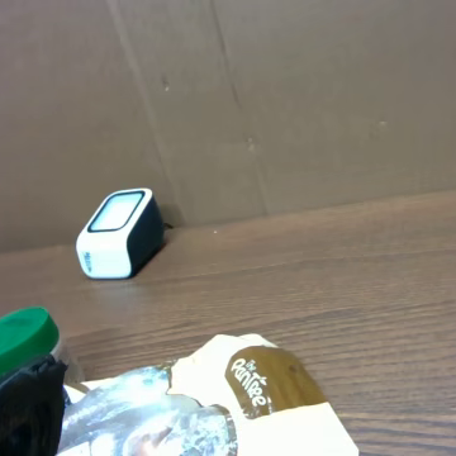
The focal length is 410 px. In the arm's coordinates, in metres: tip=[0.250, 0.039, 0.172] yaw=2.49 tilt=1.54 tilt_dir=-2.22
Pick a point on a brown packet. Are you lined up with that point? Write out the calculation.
Brown packet: at (241, 374)
Spot straight below the gripper: below the image
Error right in the image ≈ -0.064 m
Error up in the image ≈ 0.158 m
Image right, in the arm's axes = (cos(yaw), sin(yaw)) = (cos(2.49), sin(2.49)) = (-0.795, 0.606)
Image up, in the arm's axes = (-sin(yaw), cos(yaw)) = (-0.606, -0.795)
Move = error right · image right + error up · image up = -0.064 · (-0.795, 0.606) + 0.158 · (-0.606, -0.795) = (-0.045, -0.164) m
New position = tip + move = (0.250, 0.039) + (-0.045, -0.164) = (0.205, -0.125) m
Distance to move = √((-0.045)² + (-0.164)²) = 0.170 m
Lined up (within 0.02 m)? 0.170 ≥ 0.02, so no
